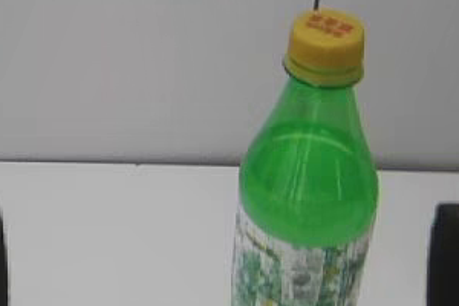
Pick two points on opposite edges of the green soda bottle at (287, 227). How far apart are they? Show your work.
True span ≈ 5.6 cm
Edge pixels: (236, 223), (372, 234)
Span in the image = sqrt((372 - 236)^2 + (234 - 223)^2) = 136 px
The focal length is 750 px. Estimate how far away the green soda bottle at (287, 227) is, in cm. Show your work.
Distance from the camera = focal length * true span / span in the image = 750 * 5.6 / 136 = 30.9 cm
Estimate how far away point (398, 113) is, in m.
0.598
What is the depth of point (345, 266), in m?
0.307
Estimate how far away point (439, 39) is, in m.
0.566
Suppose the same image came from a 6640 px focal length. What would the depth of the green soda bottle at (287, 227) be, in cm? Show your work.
Distance from the camera = focal length * true span / span in the image = 6640 * 5.6 / 136 = 273.4 cm
